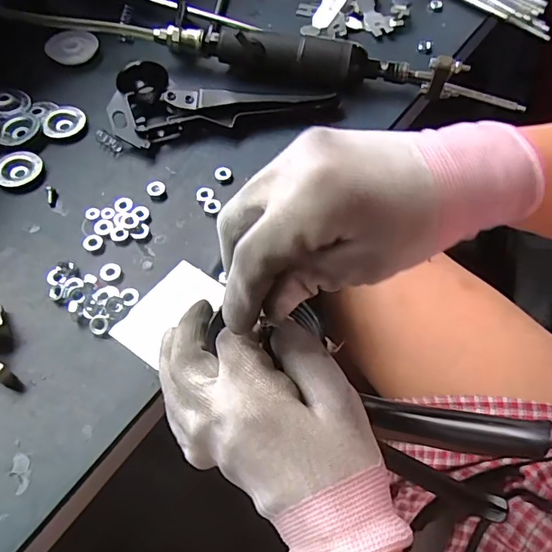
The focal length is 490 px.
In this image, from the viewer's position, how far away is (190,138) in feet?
1.416

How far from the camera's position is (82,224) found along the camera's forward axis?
0.382 metres

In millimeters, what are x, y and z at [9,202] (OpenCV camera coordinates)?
(-212, -59, 394)

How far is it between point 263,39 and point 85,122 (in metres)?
0.177

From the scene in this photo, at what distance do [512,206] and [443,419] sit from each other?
0.368 ft

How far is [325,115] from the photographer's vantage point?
0.441 meters

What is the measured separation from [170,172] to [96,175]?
0.196 ft

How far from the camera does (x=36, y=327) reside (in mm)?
335

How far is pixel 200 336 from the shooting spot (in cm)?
25.6

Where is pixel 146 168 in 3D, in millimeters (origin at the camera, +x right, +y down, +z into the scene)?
(-108, -90, 415)

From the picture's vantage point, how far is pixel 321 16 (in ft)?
1.738

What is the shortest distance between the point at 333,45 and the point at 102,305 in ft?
1.015

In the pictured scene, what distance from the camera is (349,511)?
0.705 feet

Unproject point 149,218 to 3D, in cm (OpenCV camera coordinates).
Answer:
(-9.9, -4.4, 38.3)

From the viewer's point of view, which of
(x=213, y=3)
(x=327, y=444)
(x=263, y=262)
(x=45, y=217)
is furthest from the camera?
(x=213, y=3)

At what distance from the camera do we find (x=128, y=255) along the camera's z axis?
0.367 meters

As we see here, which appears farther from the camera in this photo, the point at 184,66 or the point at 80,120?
the point at 184,66

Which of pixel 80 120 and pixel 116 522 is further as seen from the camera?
pixel 116 522

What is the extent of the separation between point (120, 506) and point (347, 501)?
0.625 m

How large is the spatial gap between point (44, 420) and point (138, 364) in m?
0.064

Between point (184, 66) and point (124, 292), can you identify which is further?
point (184, 66)

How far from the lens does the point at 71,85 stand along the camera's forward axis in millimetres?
478

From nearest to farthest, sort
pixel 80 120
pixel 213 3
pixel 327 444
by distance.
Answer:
1. pixel 327 444
2. pixel 80 120
3. pixel 213 3
